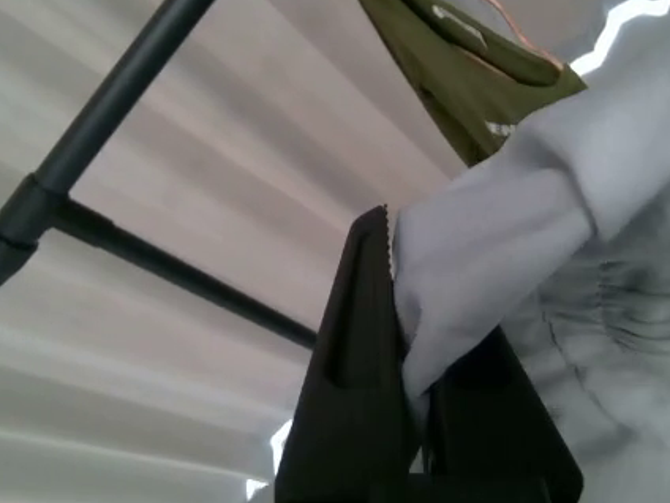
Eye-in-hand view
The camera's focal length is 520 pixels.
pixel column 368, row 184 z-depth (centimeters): 136.5
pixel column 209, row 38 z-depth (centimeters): 100.5
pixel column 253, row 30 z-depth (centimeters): 104.1
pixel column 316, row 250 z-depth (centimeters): 140.2
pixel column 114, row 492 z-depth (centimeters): 140.6
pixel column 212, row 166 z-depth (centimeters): 115.4
